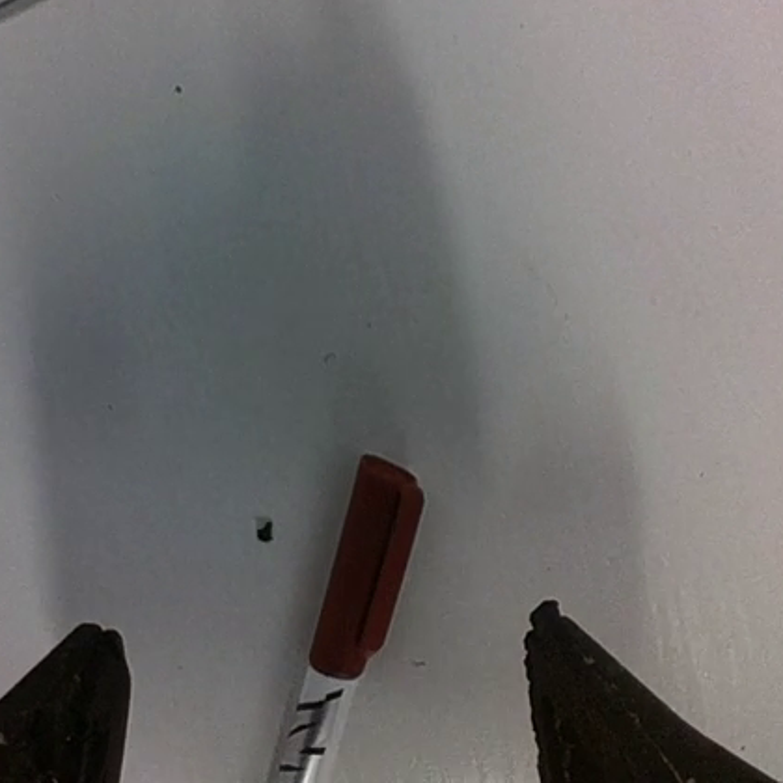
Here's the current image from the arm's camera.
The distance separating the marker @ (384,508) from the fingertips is 3 centimeters.
